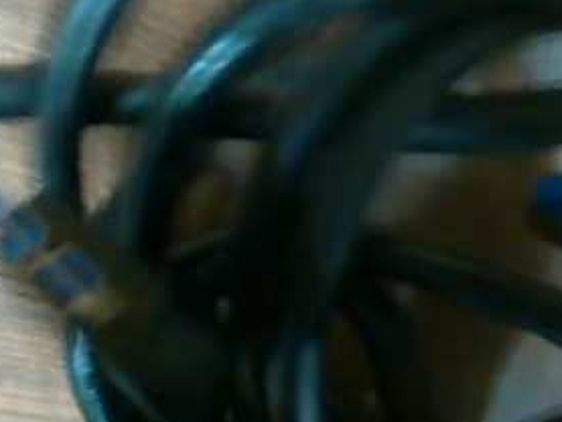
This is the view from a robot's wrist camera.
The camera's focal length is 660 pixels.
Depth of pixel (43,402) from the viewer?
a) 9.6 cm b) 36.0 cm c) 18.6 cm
a
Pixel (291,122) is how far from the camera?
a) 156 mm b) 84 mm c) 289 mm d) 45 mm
b
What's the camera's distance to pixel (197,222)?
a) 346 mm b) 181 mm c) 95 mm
c
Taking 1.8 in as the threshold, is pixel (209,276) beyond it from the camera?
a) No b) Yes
b
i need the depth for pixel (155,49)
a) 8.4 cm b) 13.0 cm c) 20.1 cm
a
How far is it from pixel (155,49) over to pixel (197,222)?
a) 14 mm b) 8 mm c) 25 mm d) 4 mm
c
